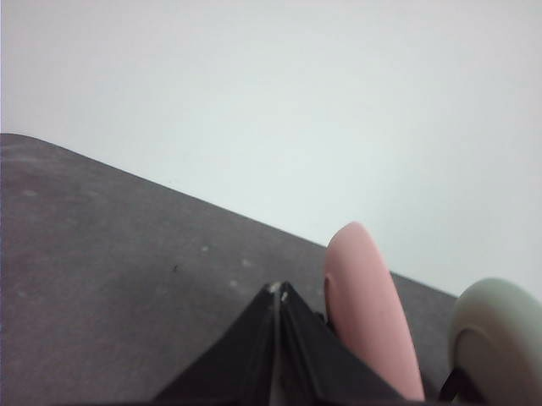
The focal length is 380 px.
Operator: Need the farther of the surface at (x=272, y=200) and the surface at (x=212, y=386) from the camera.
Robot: The surface at (x=272, y=200).
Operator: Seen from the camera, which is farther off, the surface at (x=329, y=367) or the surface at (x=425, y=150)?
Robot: The surface at (x=425, y=150).
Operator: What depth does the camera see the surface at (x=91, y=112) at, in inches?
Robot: Roughly 27.3 inches.
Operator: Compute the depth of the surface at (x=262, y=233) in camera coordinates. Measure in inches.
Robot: Roughly 28.4 inches.
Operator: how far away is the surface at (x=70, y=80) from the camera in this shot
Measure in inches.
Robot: Roughly 26.6 inches.
